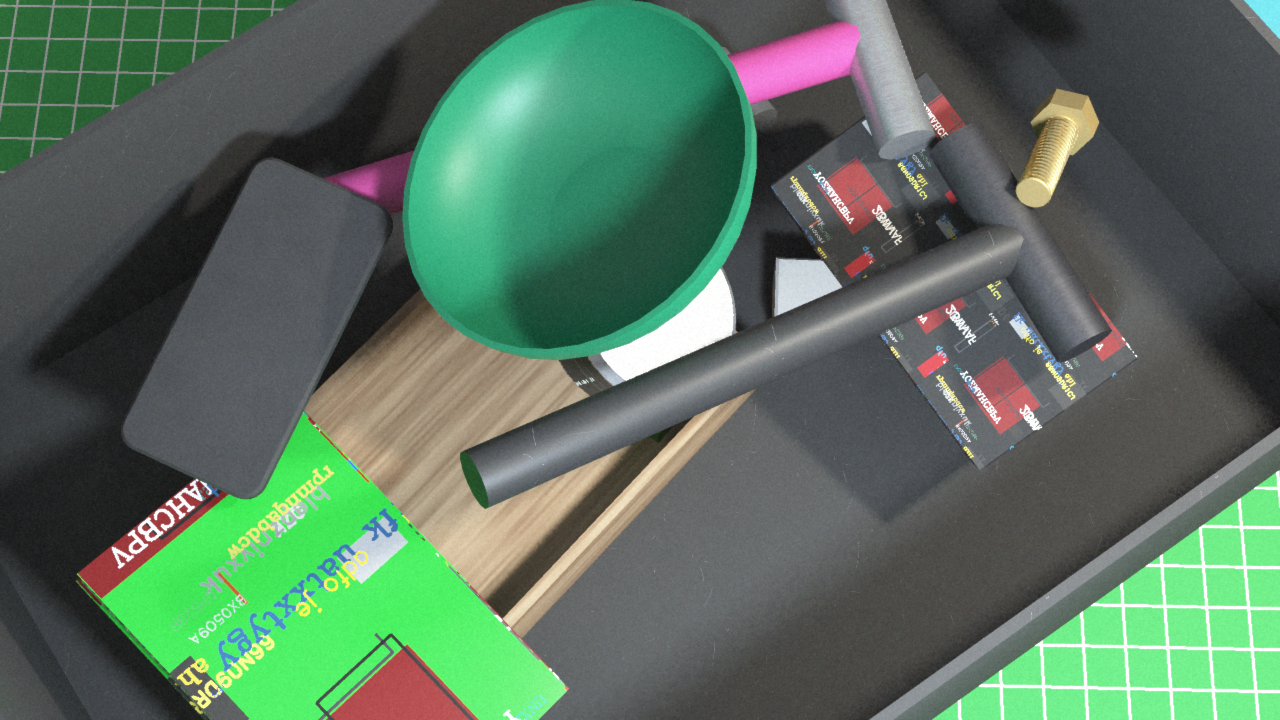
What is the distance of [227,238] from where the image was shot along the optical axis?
842mm

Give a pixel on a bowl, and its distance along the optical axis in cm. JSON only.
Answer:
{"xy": [581, 180], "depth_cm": 84.0}

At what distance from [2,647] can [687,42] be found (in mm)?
389

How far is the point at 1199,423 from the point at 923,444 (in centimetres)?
13.7

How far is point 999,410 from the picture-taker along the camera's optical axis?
0.855m

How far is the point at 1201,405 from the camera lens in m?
0.930

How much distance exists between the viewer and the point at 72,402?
93.9cm

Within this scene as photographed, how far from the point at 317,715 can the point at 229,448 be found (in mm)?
123

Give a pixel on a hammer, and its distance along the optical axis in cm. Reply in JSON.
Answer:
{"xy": [817, 330], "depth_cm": 77.7}

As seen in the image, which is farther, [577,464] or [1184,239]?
[1184,239]

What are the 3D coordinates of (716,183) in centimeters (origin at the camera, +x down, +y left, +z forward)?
(-7.6, -3.3, 80.5)

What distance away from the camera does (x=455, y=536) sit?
2.985 ft

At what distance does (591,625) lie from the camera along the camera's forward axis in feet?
2.943

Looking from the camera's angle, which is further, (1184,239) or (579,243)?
(1184,239)

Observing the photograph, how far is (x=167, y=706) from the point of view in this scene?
34.92 inches

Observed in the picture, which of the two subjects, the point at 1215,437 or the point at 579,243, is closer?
the point at 579,243

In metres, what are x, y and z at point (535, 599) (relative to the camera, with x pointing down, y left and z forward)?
(0.111, 0.048, 0.864)

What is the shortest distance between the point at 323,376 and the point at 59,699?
20.3cm

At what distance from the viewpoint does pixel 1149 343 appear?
0.942 m
